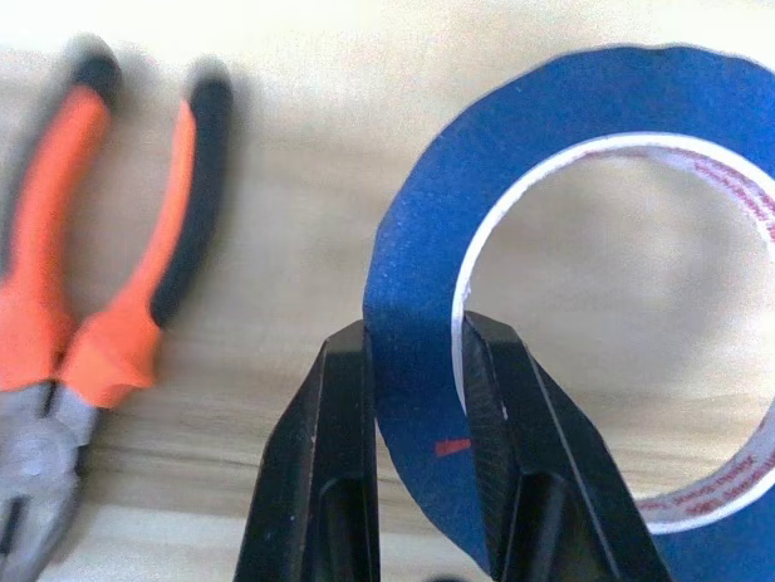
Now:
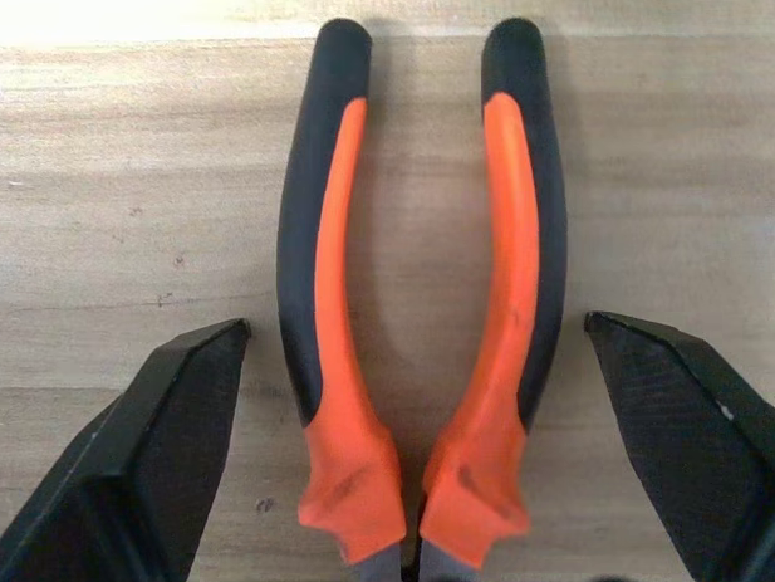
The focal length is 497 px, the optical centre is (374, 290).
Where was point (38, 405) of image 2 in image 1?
out of view
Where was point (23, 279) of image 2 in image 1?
out of view
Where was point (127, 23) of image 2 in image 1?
out of view
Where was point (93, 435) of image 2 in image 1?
on the gripper
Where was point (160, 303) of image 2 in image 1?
out of view
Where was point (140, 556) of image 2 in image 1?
on the gripper
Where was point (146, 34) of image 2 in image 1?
out of view
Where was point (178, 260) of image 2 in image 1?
out of view
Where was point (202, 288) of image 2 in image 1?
out of view
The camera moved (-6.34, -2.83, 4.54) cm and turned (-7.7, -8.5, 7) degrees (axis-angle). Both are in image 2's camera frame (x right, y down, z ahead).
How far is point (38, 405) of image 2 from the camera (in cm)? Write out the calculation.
In image 1: out of view, so can't triangulate
Depth: about 10.6 cm
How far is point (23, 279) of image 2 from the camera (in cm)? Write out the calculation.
In image 1: out of view, so can't triangulate
Depth: about 10.7 cm
